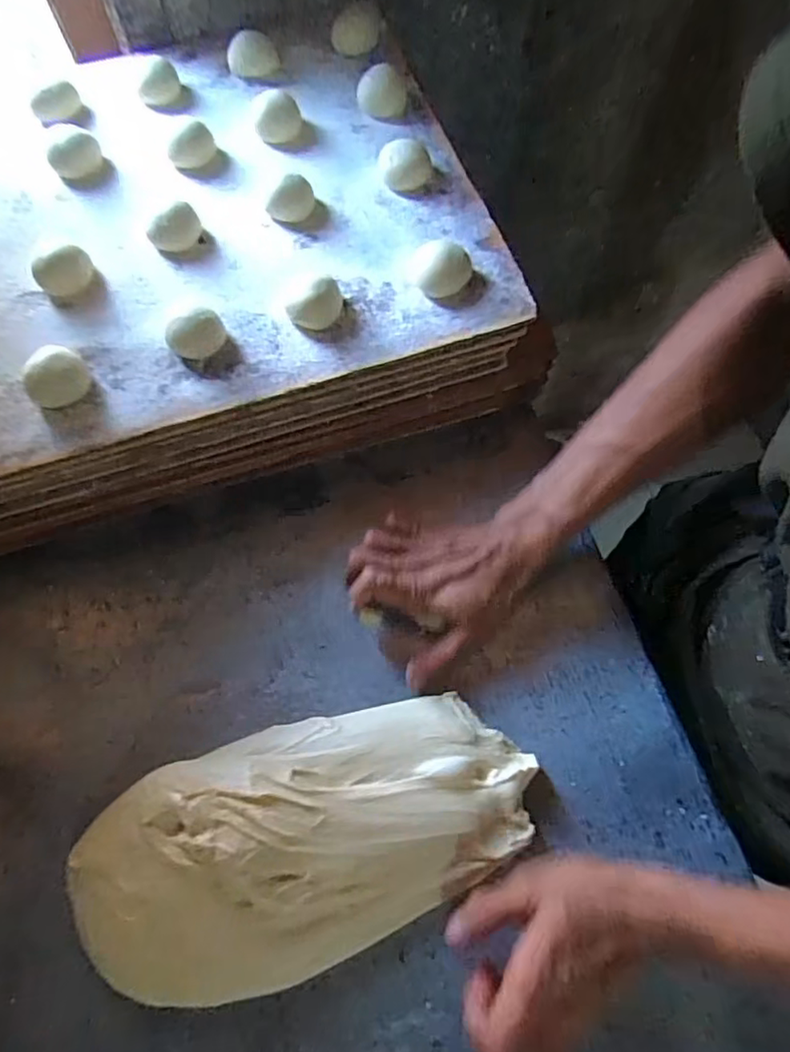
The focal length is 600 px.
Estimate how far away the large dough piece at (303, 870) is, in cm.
39.5
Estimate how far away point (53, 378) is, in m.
0.411
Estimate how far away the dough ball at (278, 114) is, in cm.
51.6
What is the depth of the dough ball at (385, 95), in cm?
52.9
